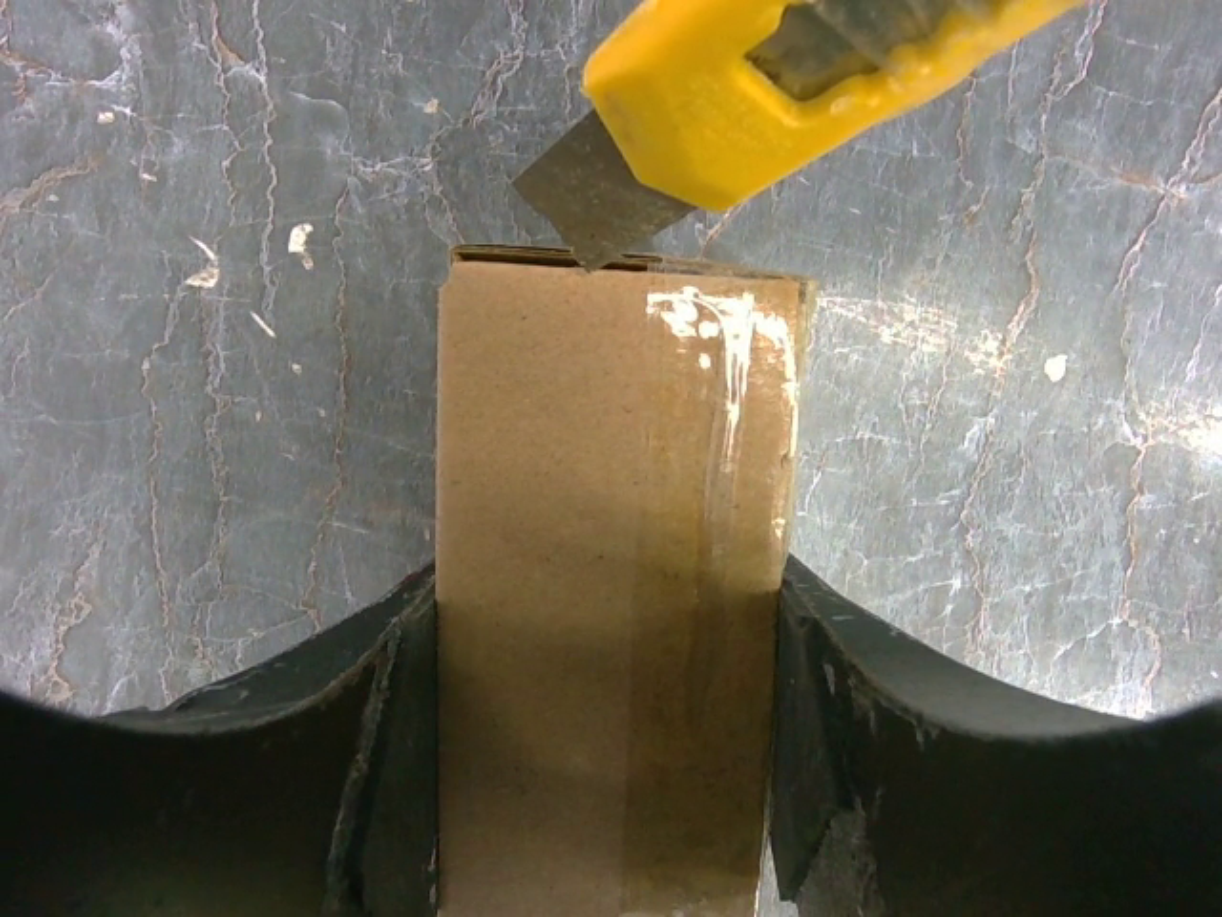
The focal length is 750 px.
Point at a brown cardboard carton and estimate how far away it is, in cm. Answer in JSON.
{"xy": [617, 405], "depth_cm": 10.4}
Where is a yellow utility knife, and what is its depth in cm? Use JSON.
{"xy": [718, 96], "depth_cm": 6.4}
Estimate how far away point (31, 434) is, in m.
0.19
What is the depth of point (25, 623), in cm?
19.3
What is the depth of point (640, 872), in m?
0.11
